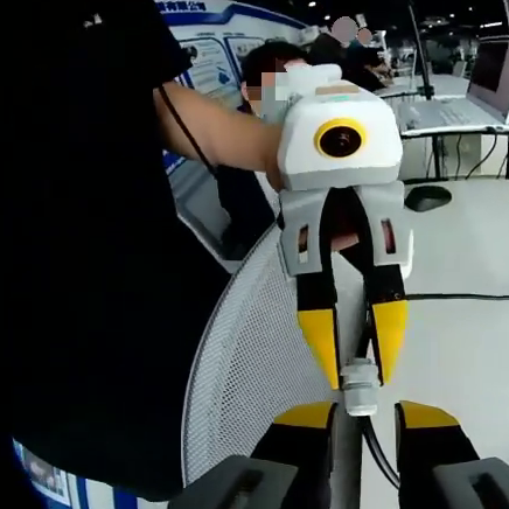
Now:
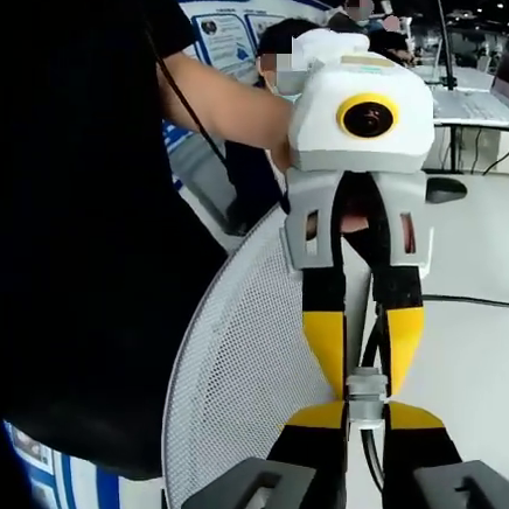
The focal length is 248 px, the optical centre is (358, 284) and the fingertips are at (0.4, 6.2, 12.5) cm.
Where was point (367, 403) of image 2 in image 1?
[361, 391]
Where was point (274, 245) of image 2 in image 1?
[274, 261]
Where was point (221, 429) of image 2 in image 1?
[238, 439]
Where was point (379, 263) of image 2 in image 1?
[367, 267]
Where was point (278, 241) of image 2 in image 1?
[276, 256]
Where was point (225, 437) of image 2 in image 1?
[243, 447]
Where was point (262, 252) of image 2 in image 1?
[264, 269]
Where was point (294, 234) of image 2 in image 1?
[289, 247]
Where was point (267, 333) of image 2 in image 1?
[275, 344]
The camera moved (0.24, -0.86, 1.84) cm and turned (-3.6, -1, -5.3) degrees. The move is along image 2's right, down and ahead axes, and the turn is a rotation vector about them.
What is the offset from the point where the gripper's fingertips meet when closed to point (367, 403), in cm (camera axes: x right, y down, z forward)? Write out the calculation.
Same point in image 1: (361, 391)
Lens distortion: too large to triangulate
Depth ≈ 10.6 cm
Right of the camera ≈ 0.4 cm
Down from the camera ≈ 5.6 cm
From the fingertips = (right, down, depth) - fingertips = (0.4, 5.6, 10.6) - (0.4, 6.2, 12.5) = (0.0, -0.6, -1.9) cm
Would the fingertips close on that exact spot? yes
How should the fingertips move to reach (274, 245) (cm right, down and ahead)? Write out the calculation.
Same point in image 1: (274, 261)
Lens distortion: small
Without the rotation = (274, 261) rotated by (3.6, 1, 5.3) degrees = (281, 238)
Disparity in x = 281 - 274 = 7 px, too small to triangulate
Depth ≈ 26.5 cm
Right of the camera ≈ -9.4 cm
Down from the camera ≈ -4.3 cm
From the fingertips = (right, down, depth) - fingertips = (-9.4, -4.3, 26.5) - (0.4, 6.2, 12.5) = (-9.8, -10.5, 14.0) cm
Would the fingertips close on that exact spot? no
